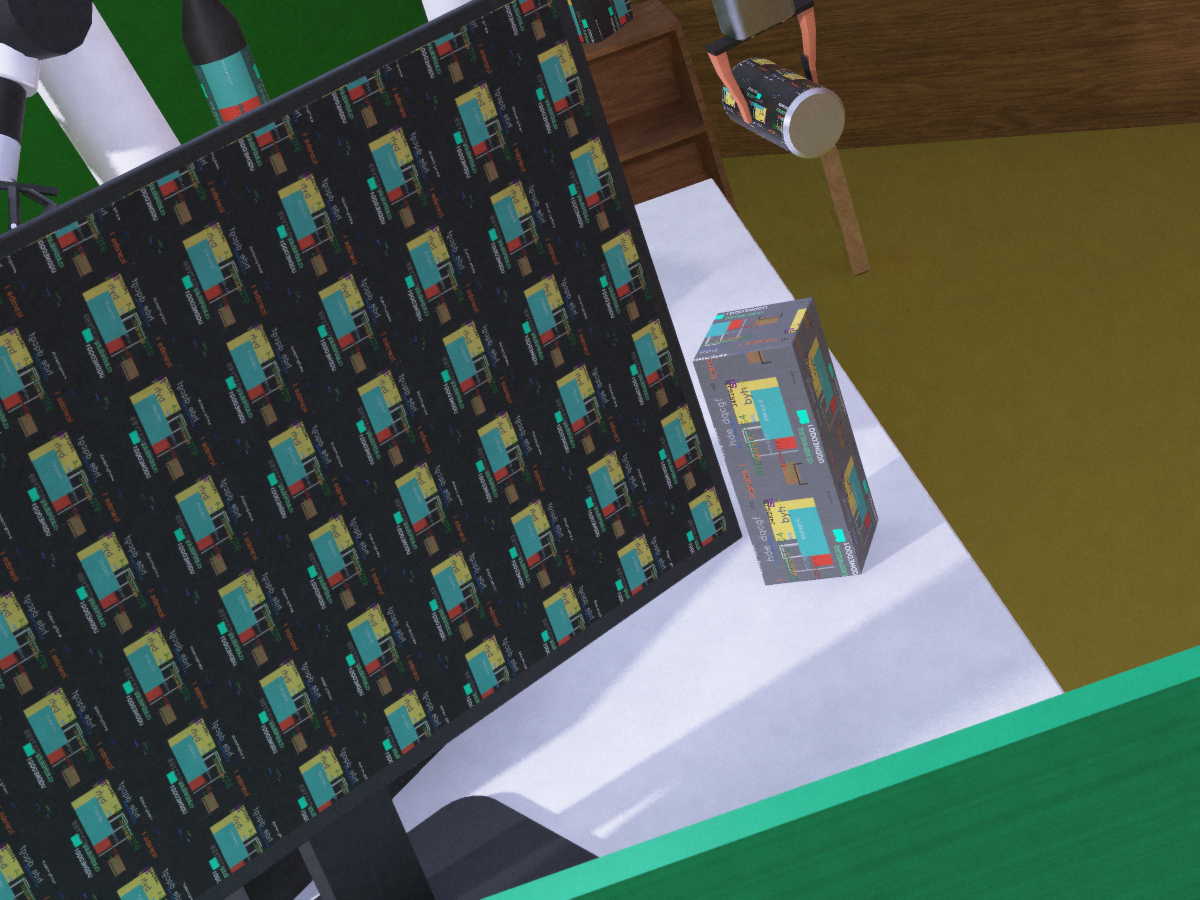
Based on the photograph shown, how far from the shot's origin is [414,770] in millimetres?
1397

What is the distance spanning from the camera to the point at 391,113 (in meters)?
1.13

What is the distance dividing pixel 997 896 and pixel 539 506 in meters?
0.45

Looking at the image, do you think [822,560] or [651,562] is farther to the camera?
[822,560]

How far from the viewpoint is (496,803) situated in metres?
1.32

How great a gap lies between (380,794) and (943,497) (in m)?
1.84

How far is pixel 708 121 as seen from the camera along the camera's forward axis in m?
2.81

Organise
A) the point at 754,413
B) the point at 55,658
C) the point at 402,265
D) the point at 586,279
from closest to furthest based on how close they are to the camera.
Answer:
1. the point at 55,658
2. the point at 402,265
3. the point at 586,279
4. the point at 754,413

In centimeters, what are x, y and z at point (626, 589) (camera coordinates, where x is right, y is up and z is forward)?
(1.6, -8.5, 128.0)

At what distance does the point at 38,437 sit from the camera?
1.04m

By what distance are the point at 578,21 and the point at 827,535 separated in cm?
149.9

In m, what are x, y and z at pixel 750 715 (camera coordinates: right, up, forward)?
(0.096, -0.169, 1.336)

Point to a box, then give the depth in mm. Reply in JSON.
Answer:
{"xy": [787, 441], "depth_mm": 1409}

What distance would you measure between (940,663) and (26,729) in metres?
0.57

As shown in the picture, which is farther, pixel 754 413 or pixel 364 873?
pixel 754 413

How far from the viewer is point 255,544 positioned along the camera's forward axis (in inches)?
44.20

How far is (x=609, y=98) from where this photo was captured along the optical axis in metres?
2.94

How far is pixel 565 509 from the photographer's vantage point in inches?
48.88
